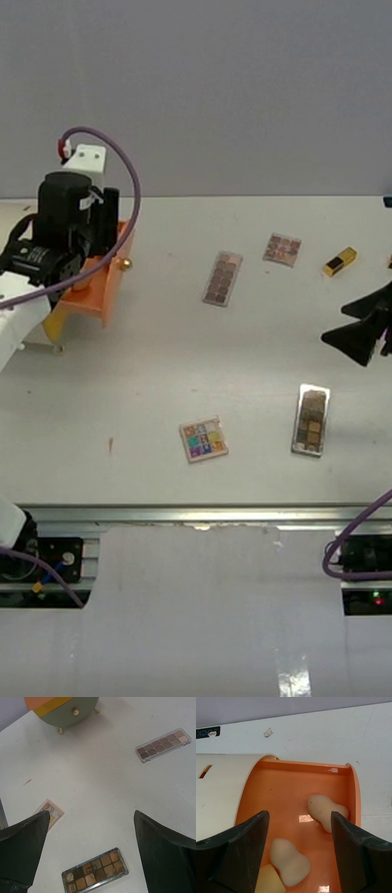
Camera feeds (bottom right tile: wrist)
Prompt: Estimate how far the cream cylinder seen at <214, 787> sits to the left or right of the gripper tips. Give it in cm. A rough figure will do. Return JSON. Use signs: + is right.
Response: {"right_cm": -9}

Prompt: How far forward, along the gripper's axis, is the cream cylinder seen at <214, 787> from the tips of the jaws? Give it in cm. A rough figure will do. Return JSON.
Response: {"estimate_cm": 3}

